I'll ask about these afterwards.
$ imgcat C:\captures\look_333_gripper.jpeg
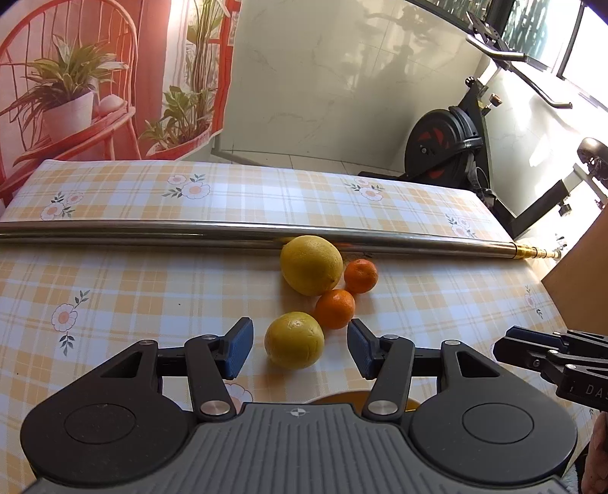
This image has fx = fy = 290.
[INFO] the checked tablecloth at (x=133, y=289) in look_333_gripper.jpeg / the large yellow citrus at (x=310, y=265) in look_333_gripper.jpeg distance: 0.172 m
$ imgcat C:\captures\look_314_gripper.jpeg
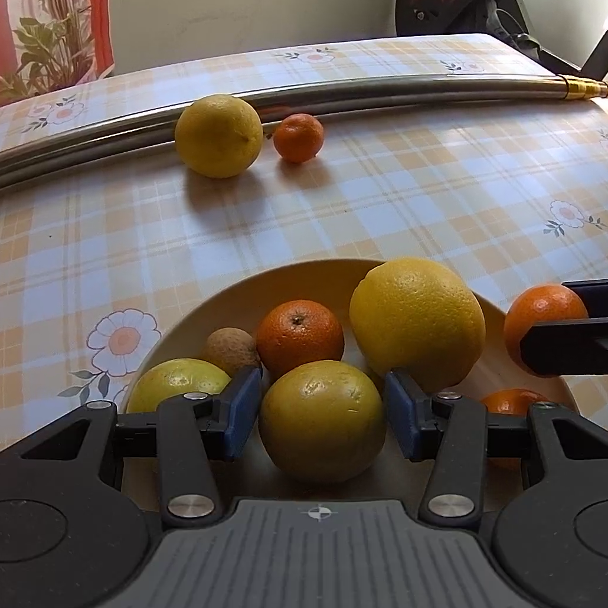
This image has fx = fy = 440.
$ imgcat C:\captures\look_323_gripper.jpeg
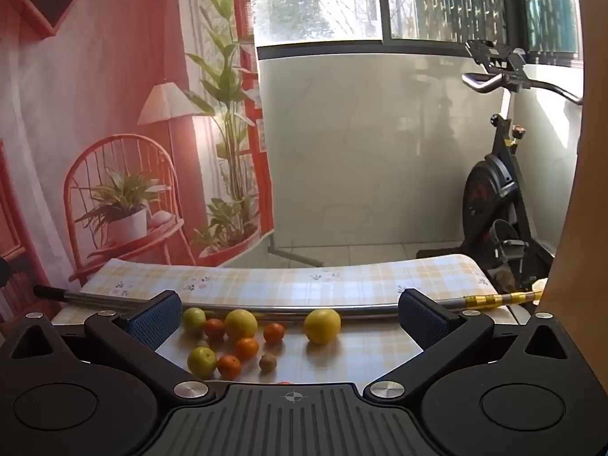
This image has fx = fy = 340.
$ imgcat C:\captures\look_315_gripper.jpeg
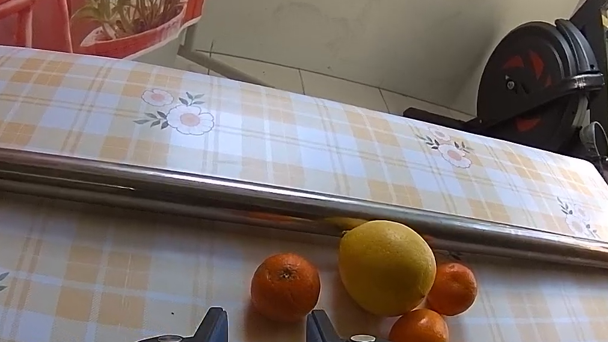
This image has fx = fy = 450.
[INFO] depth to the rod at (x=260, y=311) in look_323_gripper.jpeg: 0.576 m
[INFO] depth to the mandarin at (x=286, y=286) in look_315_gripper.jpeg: 0.240 m
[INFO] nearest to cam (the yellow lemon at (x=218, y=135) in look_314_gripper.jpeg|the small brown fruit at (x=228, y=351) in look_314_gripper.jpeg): The small brown fruit
